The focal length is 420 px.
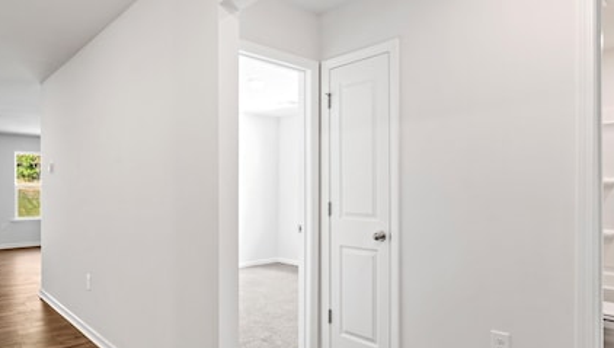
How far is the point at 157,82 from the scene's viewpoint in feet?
7.94

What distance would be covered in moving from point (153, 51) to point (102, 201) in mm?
1264

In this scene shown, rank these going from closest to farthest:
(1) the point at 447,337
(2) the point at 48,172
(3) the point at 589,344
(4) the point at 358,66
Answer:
(3) the point at 589,344, (1) the point at 447,337, (4) the point at 358,66, (2) the point at 48,172

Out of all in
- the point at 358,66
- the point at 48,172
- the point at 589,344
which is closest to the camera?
the point at 589,344

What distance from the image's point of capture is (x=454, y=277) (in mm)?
2387

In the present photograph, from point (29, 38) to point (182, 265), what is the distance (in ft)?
7.82

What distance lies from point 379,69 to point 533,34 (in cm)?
84

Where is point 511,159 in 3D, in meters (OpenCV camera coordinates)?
(0.97, -0.07, 2.22)

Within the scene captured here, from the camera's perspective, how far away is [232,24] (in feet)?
6.72

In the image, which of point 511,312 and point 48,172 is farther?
point 48,172

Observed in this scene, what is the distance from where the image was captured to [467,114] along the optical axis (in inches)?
93.3

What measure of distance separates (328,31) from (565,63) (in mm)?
1488

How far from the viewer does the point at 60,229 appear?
3869mm

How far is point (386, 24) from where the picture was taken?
8.96 ft

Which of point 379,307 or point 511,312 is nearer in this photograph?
point 511,312

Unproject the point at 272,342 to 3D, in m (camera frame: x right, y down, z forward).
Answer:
(-0.28, 1.33, 3.31)

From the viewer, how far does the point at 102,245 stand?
303 centimetres

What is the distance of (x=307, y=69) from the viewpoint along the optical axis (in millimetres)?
3011

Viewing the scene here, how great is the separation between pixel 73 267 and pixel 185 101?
237 centimetres

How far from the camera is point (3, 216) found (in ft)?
26.0

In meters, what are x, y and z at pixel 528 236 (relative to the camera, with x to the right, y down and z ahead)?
(1.02, 0.30, 2.16)

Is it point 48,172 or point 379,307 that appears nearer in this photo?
point 379,307

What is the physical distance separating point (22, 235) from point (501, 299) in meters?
9.20
